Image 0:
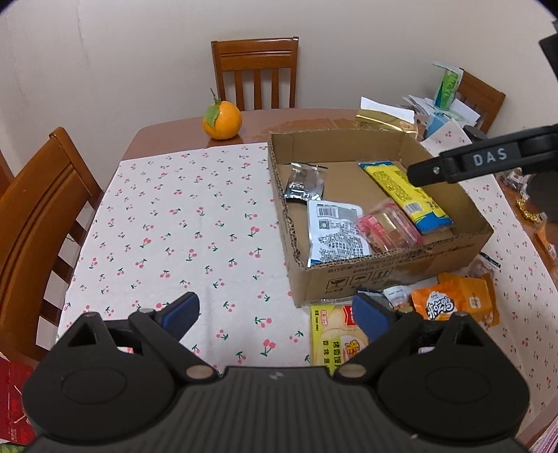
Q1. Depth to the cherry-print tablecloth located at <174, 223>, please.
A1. about 0.345 m

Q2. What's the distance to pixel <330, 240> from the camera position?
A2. about 0.291 m

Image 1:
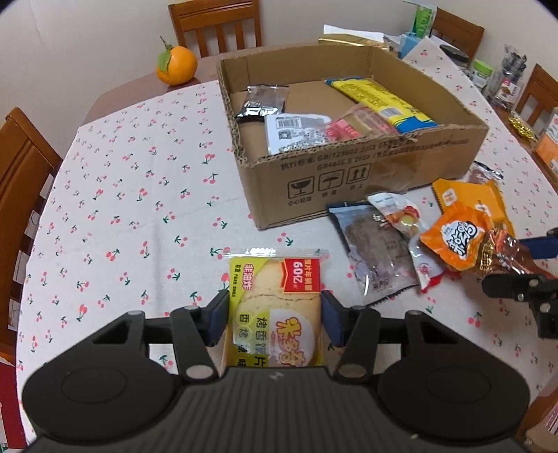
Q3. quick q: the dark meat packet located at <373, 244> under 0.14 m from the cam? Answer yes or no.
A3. no

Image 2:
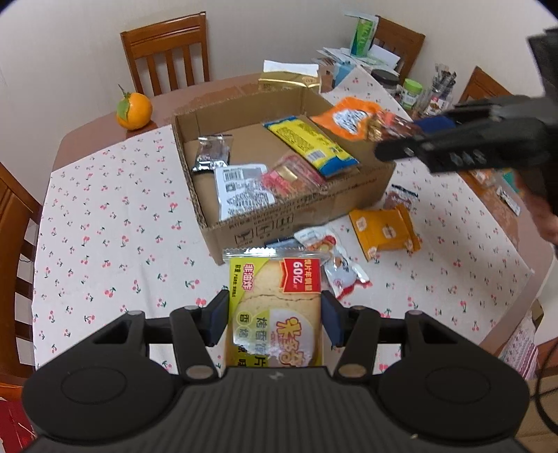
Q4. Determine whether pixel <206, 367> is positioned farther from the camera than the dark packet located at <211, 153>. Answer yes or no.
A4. no

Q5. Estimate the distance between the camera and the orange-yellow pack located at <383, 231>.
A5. about 0.306 m

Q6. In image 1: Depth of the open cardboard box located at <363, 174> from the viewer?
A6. about 0.193 m

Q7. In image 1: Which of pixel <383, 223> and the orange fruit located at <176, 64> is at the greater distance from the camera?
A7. the orange fruit located at <176, 64>

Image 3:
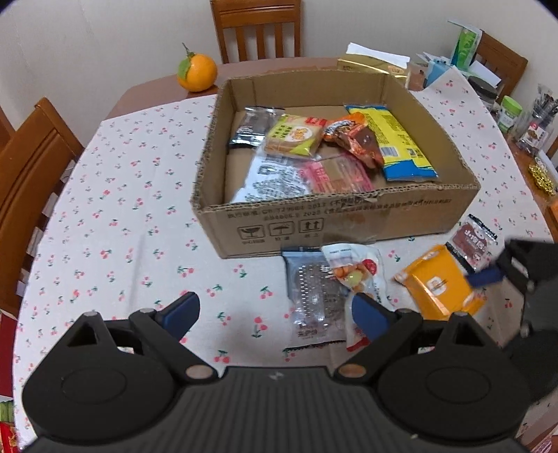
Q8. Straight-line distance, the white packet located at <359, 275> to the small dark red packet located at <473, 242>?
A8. about 0.155 m

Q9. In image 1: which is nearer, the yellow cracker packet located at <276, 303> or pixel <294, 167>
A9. the yellow cracker packet located at <276, 303>

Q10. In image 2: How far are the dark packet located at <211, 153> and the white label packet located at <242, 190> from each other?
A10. about 0.092 m

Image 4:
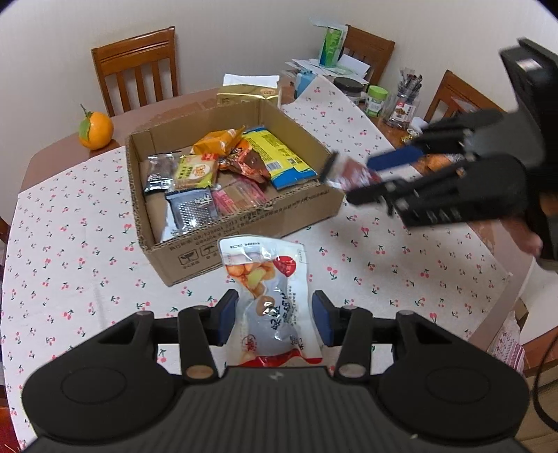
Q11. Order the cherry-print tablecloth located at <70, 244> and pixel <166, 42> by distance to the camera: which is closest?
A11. the cherry-print tablecloth located at <70, 244>

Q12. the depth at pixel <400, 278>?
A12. about 0.310 m

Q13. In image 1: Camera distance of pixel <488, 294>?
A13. about 0.135 m

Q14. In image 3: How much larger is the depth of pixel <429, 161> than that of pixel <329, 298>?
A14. about 0.065 m

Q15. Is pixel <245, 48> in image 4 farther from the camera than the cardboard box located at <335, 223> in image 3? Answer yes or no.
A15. yes

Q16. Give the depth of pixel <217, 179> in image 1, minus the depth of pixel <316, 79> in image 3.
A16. -0.068 m

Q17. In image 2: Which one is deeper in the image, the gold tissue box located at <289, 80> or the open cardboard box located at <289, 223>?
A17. the gold tissue box

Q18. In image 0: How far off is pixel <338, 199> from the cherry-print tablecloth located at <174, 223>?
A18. about 0.232 m

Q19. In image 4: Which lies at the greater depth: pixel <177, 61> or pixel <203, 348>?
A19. pixel <177, 61>

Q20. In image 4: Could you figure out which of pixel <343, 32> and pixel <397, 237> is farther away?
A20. pixel <343, 32>

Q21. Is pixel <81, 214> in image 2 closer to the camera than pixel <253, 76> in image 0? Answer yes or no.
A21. yes

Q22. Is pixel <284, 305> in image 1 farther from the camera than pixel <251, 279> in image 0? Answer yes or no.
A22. no

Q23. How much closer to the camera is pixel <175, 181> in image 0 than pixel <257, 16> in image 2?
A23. 0.532 m

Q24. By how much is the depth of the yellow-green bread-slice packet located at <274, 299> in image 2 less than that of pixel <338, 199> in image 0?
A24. 0.215 m

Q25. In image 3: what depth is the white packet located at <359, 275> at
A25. about 0.209 m

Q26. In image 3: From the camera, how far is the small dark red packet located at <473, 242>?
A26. about 0.231 m

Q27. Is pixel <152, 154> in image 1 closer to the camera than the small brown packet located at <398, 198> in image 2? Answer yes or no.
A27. yes

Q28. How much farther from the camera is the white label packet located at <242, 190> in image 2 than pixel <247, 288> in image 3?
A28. 0.102 m

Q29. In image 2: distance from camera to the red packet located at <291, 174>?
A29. about 0.334 m

